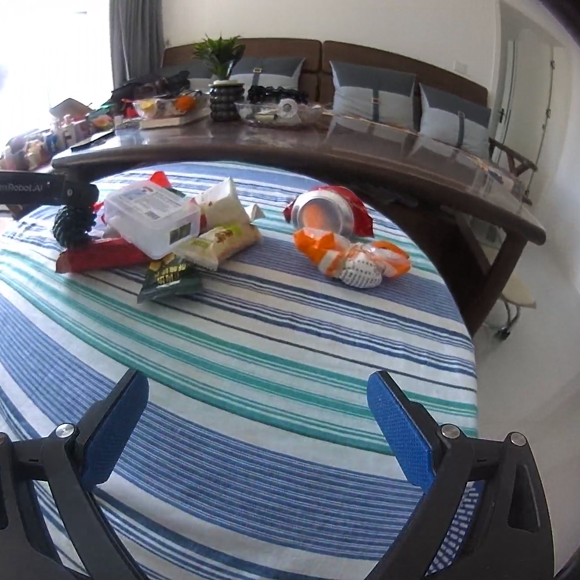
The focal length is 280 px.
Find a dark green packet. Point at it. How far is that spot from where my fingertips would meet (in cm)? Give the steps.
Where the fingertips would meet: at (257, 371), depth: about 12.9 cm
Dark green packet: at (169, 277), depth: about 22.6 cm
Forward = object depth - fingertip depth = 22.6 - 12.9 = 9.7 cm
Right of the fingertips: about -7.3 cm
Down from the fingertips: about -5.2 cm
Total distance = sqrt(forward^2 + right^2 + down^2) = sqrt(9.7^2 + (-7.3)^2 + (-5.2)^2) = 13.2 cm
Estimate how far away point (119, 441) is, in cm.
8.0
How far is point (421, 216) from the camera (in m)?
0.731
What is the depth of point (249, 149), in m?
0.468
